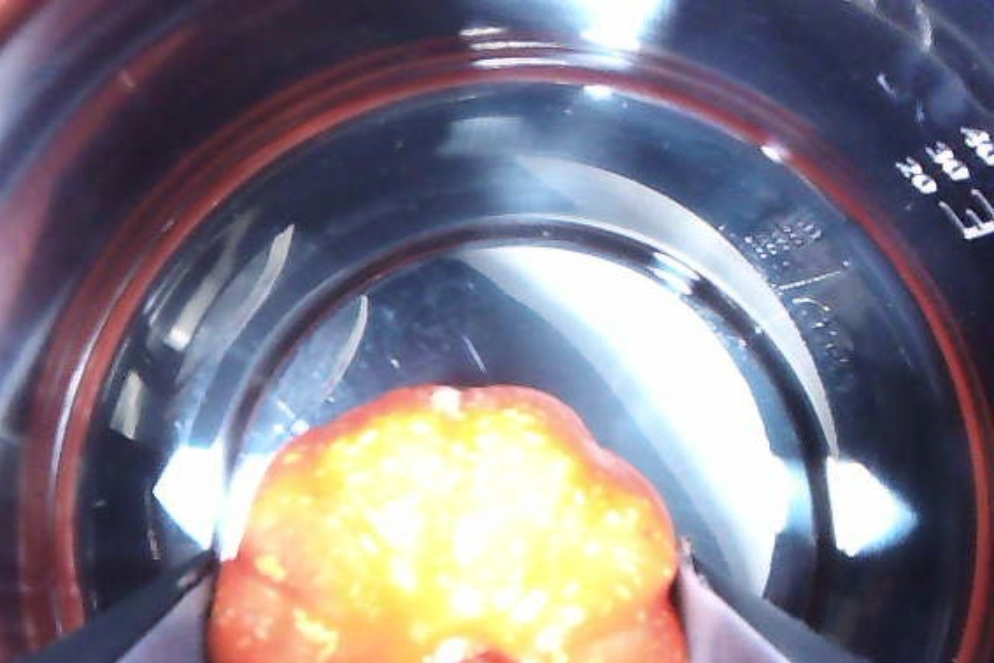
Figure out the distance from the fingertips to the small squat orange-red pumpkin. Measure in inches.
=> 1.1
